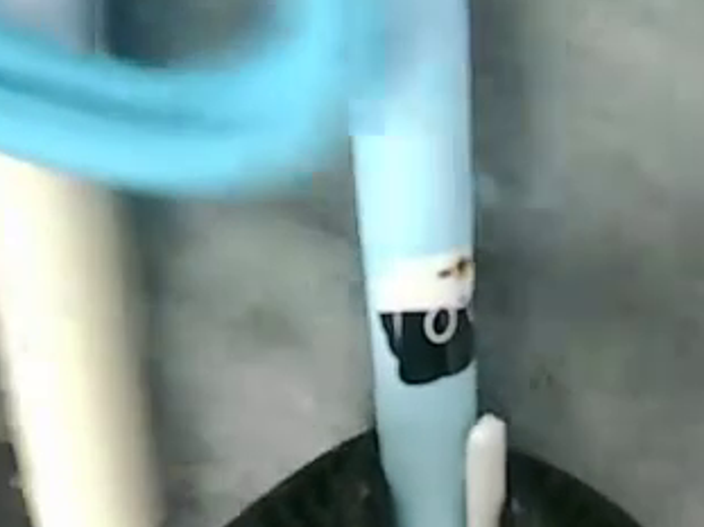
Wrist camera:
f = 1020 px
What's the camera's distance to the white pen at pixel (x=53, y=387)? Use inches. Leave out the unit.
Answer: 4.8
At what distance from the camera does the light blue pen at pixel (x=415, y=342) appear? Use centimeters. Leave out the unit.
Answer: 11.3
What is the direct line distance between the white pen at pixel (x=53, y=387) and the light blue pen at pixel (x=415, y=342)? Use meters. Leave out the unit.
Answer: 0.041
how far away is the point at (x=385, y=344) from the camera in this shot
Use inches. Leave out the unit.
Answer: 4.5
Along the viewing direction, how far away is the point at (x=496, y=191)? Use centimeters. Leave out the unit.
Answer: 11.3
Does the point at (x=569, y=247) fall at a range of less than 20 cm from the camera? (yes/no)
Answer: yes
